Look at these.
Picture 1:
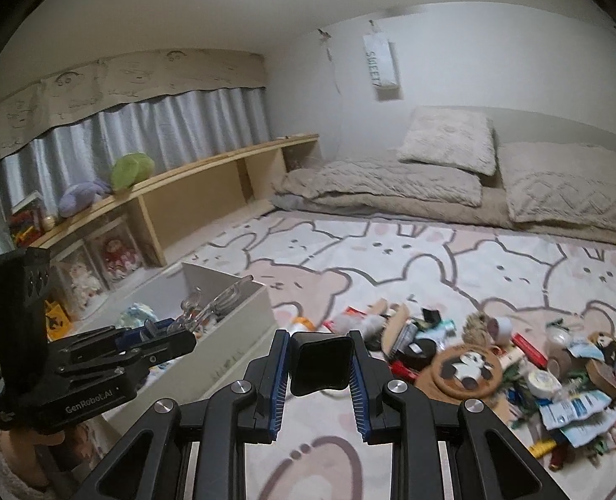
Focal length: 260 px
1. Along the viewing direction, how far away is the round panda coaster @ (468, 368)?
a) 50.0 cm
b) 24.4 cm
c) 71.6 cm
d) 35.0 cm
b
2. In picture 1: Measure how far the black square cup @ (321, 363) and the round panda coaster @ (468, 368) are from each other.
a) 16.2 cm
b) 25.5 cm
b
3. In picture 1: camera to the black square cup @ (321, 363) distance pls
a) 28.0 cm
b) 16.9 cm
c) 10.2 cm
c
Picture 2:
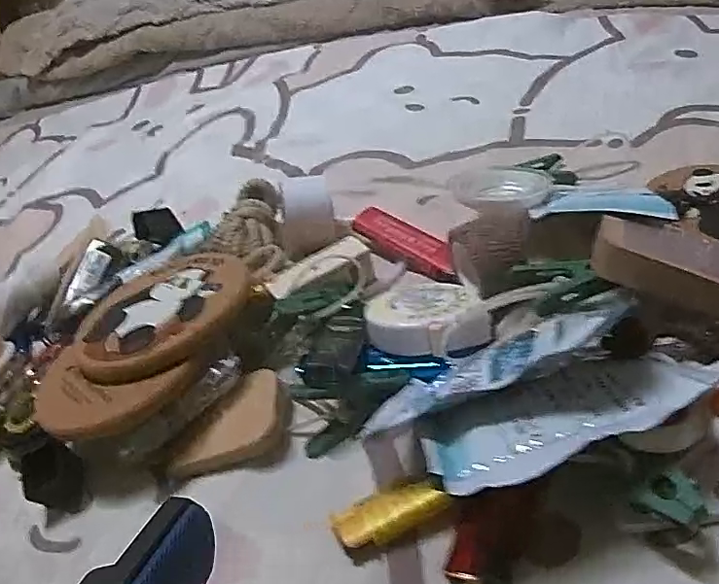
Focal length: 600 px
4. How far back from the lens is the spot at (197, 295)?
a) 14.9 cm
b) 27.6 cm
b
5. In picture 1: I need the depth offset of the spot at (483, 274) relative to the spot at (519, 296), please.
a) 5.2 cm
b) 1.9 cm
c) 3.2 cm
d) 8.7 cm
d
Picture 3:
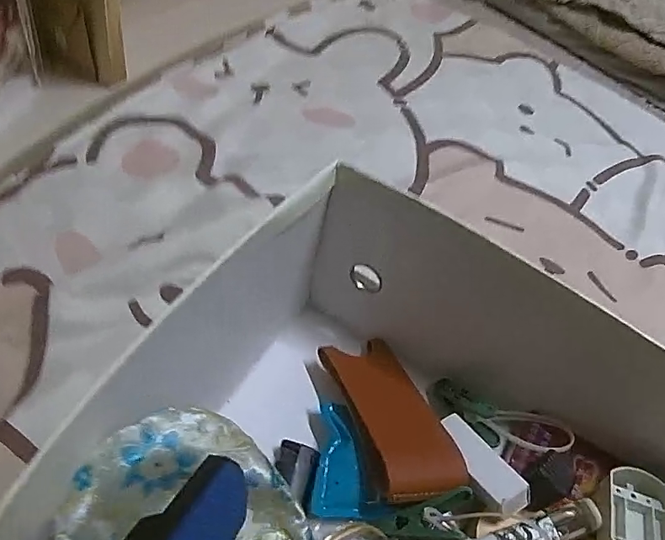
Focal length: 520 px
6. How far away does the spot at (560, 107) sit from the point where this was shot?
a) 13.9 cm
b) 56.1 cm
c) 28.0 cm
b
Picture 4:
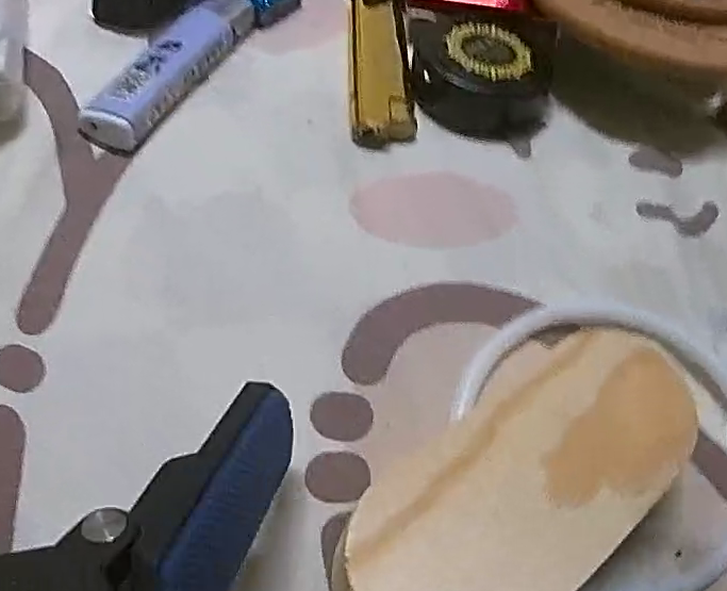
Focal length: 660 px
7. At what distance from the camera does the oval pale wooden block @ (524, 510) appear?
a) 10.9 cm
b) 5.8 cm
a
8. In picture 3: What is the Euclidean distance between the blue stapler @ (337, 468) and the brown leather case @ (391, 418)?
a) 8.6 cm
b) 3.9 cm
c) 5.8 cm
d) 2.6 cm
b
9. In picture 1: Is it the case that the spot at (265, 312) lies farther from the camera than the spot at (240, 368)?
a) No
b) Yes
b
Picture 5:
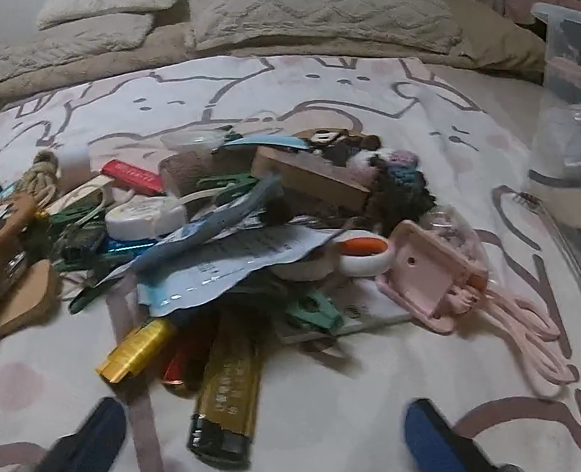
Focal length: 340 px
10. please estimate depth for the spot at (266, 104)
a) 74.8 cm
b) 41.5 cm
b
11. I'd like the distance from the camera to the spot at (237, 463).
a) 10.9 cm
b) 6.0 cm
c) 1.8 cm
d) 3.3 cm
a
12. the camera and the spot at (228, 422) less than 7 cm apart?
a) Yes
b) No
b
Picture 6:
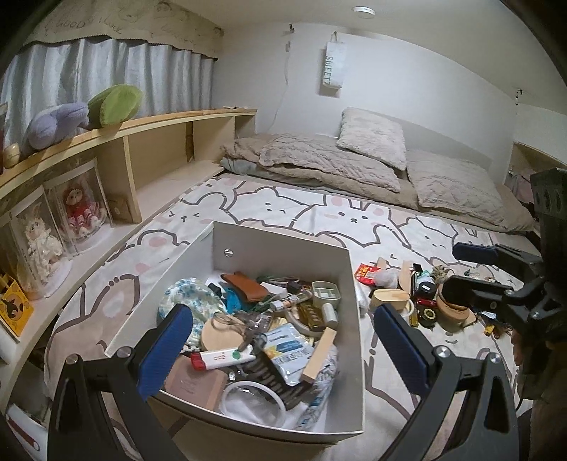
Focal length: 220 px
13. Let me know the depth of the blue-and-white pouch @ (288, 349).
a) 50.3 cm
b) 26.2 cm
b
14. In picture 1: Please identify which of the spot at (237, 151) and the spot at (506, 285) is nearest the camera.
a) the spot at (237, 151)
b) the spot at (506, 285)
b
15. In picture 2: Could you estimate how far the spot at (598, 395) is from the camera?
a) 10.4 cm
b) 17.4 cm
b
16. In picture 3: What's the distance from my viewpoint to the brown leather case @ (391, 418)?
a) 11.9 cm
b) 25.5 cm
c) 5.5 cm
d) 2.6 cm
b
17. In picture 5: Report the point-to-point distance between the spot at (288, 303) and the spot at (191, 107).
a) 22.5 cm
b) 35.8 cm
b
